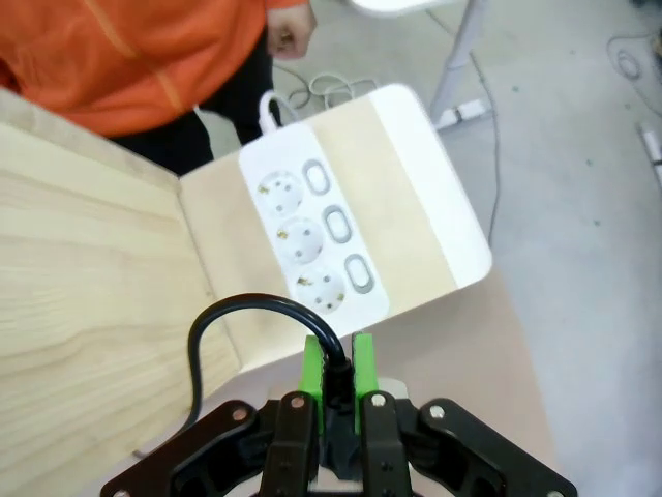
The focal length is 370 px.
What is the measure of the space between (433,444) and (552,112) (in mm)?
1625

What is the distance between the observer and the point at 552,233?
4.111 feet

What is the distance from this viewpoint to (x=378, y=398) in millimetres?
101

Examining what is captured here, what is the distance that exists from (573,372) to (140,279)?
1.502 meters

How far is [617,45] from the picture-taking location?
4.175ft

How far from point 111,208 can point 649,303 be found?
5.876ft

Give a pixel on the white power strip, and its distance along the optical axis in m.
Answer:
(312, 243), 0.293 m

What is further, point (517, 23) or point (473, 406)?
point (517, 23)

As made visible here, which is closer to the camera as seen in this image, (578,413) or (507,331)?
(507,331)

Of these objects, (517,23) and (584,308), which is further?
(517,23)

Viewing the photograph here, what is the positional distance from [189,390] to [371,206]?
8.45 inches

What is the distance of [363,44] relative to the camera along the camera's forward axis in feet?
4.574

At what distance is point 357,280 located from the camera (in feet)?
0.945

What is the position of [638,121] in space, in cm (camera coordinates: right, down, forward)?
(142.6, -62.5, 123.8)

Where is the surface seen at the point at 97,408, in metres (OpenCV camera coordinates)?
(-0.109, 0.071, 0.142)

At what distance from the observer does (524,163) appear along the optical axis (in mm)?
1287

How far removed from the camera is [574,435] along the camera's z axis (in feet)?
3.830

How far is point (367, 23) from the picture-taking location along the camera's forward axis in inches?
55.13
